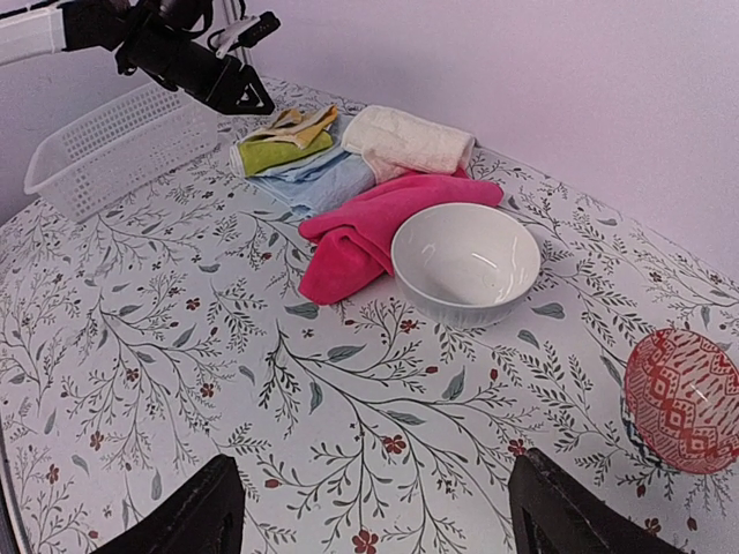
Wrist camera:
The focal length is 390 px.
Should the red patterned bowl @ (681, 381) be slid right or left to be centred horizontally, assuming the camera doesn't move?
=> left
Right or left — which way should the gripper go to line up with the hot pink towel @ (352, 236)?
=> left
Using the hot pink towel @ (352, 236) as the origin, is the red patterned bowl @ (681, 381) up or down along the image's vertical axis?
=> down
